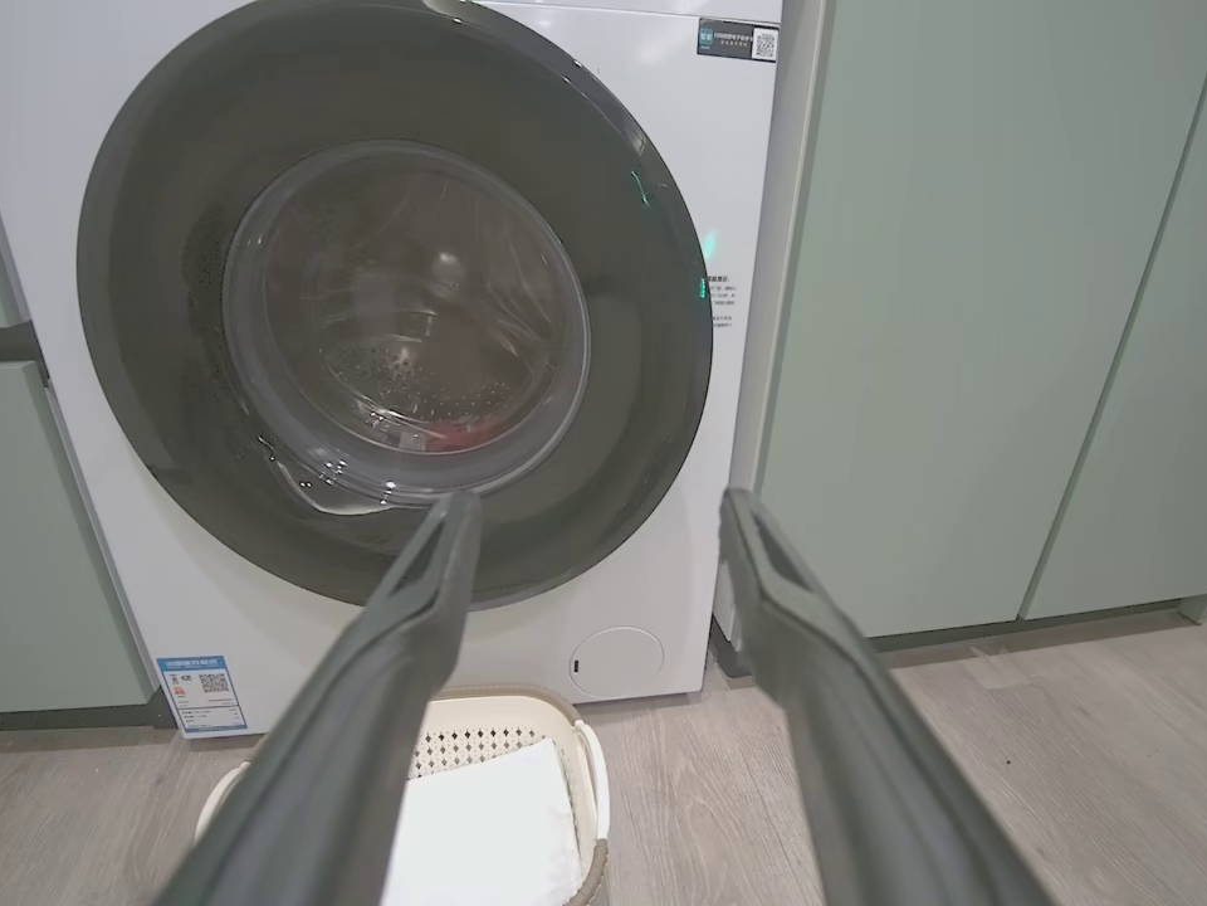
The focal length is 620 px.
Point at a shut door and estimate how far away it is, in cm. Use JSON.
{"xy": [155, 415], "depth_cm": 50.2}
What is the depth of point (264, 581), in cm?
61.4
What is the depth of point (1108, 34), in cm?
54.7
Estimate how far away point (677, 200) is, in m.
0.497
